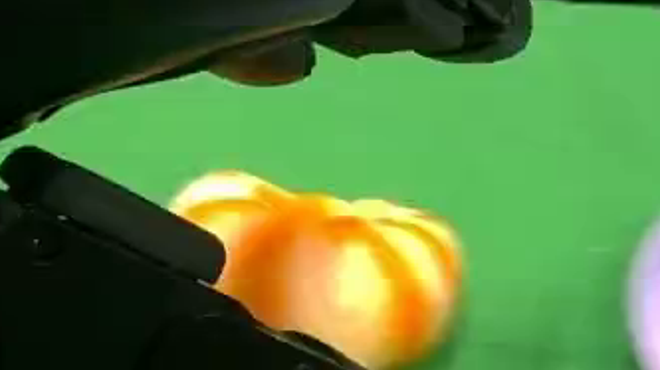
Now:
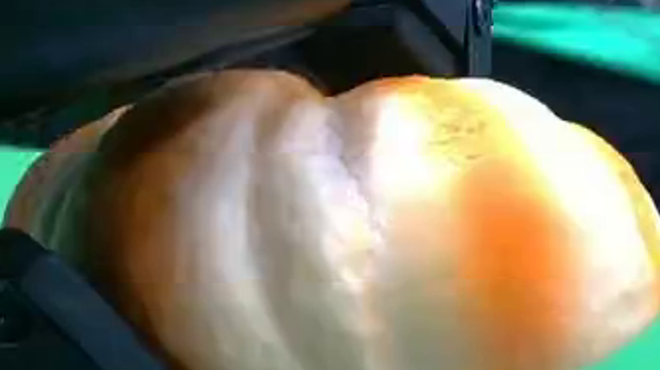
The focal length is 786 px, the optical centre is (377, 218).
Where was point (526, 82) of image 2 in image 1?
out of view
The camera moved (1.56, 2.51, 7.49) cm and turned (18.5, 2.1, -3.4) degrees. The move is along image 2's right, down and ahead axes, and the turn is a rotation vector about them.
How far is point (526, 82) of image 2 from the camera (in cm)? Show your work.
Same point in image 1: out of view, so can't triangulate
Estimated depth ≈ 80.3 cm
